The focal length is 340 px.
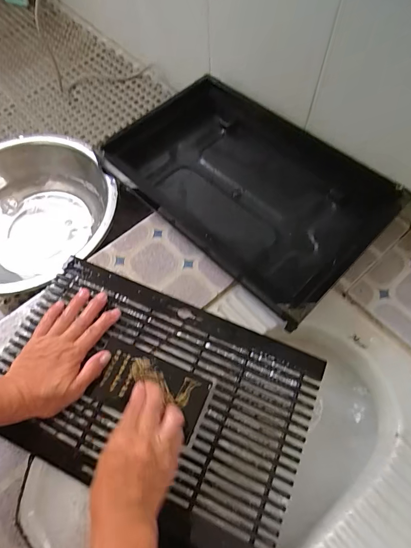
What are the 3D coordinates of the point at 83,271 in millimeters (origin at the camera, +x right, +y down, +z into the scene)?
(-184, -3, 511)

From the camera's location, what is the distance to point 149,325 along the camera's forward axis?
0.48 metres

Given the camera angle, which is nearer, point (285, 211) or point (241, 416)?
point (241, 416)

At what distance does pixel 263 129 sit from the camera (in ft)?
1.92

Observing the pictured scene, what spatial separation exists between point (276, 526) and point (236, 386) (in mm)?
148

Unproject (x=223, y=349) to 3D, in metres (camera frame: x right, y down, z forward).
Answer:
(0.023, 0.100, 0.460)

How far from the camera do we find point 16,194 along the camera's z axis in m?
0.68

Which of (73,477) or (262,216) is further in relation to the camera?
(262,216)

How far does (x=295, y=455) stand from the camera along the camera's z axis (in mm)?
405

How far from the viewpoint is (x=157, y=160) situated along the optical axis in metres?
0.60

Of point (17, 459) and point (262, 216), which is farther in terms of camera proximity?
point (262, 216)

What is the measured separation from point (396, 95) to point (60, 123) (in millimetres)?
771

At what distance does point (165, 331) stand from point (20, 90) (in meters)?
0.80

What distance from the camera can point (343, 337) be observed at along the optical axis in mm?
479

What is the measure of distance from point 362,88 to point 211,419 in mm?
758

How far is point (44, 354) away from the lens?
426mm

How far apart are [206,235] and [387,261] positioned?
0.27m

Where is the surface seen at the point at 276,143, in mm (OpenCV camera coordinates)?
(120, -220, 579)

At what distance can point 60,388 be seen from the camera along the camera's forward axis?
0.41 metres

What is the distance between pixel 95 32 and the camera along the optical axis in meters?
0.93
